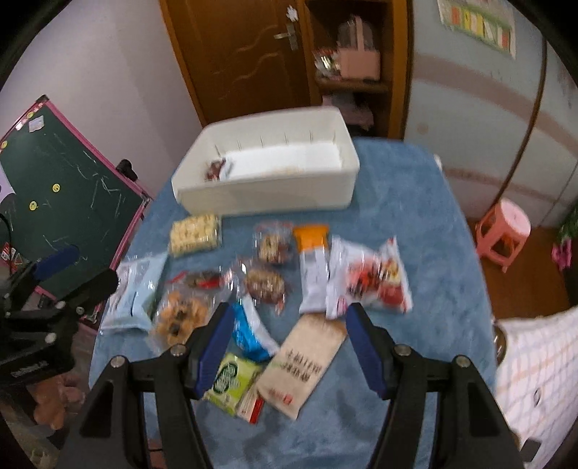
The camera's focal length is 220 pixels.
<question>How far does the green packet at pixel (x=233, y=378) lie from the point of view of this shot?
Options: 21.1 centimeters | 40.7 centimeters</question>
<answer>21.1 centimeters</answer>
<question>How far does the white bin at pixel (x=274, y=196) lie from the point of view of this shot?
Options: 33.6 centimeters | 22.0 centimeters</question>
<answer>33.6 centimeters</answer>
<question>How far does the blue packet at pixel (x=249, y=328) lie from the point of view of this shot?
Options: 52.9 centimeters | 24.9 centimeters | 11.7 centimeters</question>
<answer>24.9 centimeters</answer>
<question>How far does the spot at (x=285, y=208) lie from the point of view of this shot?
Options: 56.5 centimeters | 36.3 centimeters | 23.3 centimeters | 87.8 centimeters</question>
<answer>36.3 centimeters</answer>
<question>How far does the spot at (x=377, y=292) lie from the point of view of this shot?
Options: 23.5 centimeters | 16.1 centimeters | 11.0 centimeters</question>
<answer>23.5 centimeters</answer>
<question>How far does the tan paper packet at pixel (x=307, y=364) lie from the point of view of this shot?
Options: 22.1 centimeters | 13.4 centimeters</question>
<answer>22.1 centimeters</answer>
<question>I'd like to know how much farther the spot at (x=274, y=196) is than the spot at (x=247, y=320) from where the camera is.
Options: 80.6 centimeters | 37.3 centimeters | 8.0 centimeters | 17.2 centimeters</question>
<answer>8.0 centimeters</answer>
